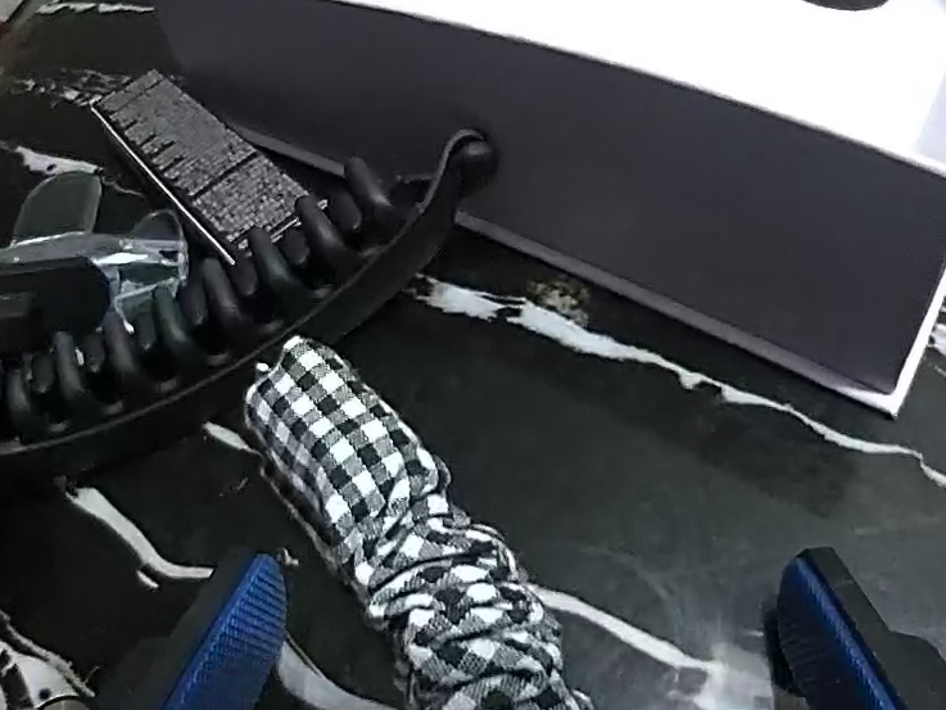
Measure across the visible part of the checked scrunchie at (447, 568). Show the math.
Physical size ≈ 2.2 cm
Edge pixels: (374, 628), (516, 559)
Apparent size = sqrt((516 - 374)^2 + (628 - 559)^2) = 158 px
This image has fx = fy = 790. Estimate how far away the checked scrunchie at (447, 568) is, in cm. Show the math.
Depth = focal length * physical size / apparent size = 790 * 2.2 / 158 = 11.0 cm
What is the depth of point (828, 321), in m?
0.14
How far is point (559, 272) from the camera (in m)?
0.18
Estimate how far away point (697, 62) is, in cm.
21.5
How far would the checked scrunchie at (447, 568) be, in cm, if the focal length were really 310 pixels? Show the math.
Depth = focal length * physical size / apparent size = 310 * 2.2 / 158 = 4.3 cm
